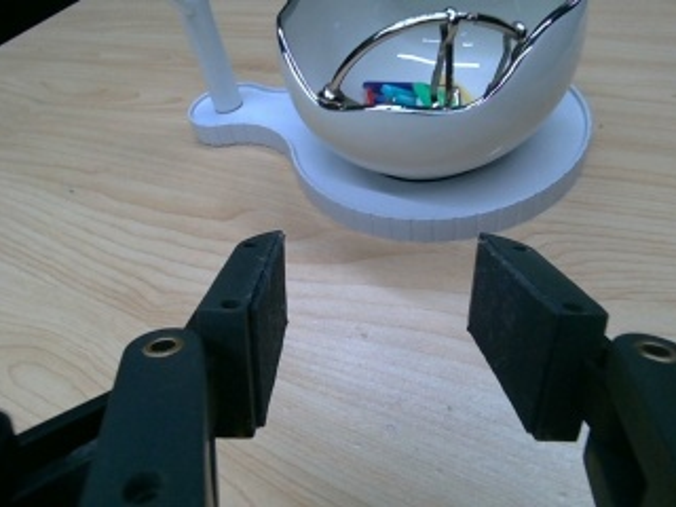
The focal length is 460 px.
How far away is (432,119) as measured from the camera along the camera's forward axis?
175mm

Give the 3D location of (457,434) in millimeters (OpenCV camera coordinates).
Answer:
(43, 64, 163)

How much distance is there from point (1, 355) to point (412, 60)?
0.27 m

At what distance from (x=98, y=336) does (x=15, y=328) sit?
0.05 m

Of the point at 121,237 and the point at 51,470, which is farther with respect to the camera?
the point at 121,237

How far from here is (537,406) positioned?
77 millimetres

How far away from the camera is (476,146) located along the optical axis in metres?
0.19

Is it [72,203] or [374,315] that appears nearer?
[374,315]

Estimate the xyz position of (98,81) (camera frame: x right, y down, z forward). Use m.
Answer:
(-0.222, -0.160, 0.425)

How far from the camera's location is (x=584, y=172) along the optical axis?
237 mm

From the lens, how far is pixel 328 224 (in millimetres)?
244

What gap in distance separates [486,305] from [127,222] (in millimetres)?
242

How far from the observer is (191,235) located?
0.26 meters

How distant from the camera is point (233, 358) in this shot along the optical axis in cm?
7.4

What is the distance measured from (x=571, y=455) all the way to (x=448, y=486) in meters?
0.04

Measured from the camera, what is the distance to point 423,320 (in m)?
0.20

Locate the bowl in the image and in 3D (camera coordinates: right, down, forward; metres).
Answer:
[444,89], at (0.042, -0.065, 0.180)

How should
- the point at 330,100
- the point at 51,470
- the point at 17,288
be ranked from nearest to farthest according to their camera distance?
the point at 51,470 → the point at 330,100 → the point at 17,288
